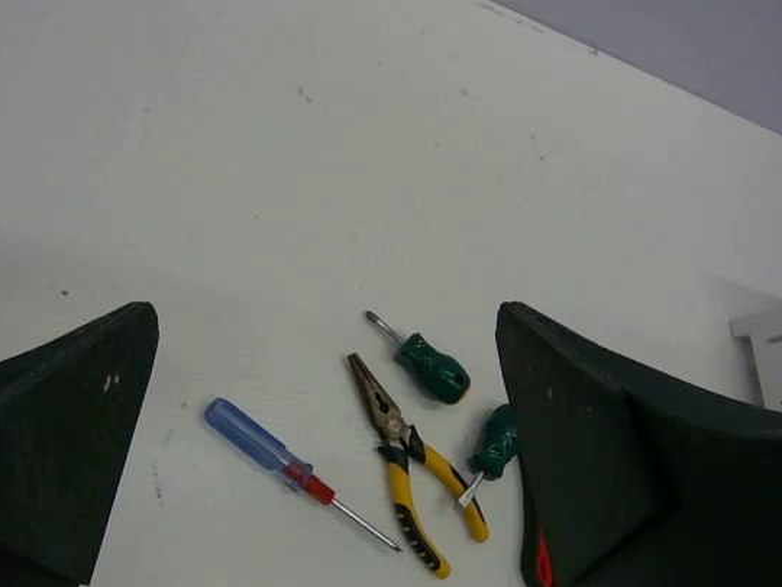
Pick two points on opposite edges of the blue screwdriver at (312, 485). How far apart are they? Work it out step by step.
Actual size ≈ 16.4 cm
Opposite edges: (209, 405), (396, 551)
Size in pixels = √((396 - 209)² + (551 - 405)²) = 237 px
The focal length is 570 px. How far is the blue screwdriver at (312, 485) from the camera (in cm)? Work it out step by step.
Depth = focal length × actual size / size in pixels = 570 × 16.4 / 237 = 39.4 cm
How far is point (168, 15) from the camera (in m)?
0.490
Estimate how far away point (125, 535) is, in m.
0.336
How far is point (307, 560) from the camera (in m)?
0.367
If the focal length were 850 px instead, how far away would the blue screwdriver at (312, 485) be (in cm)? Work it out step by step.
Depth = focal length × actual size / size in pixels = 850 × 16.4 / 237 = 58.8 cm
